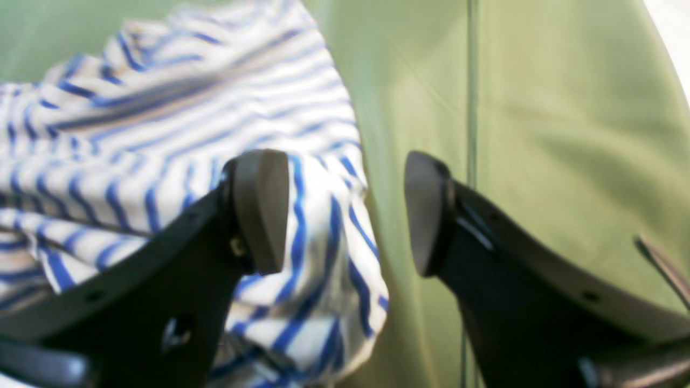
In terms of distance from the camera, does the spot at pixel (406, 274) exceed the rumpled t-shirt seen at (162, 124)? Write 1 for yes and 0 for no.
0
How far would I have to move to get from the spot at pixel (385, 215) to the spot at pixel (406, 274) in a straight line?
approximately 3.8 centimetres
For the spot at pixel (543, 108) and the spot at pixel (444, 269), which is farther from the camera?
the spot at pixel (543, 108)
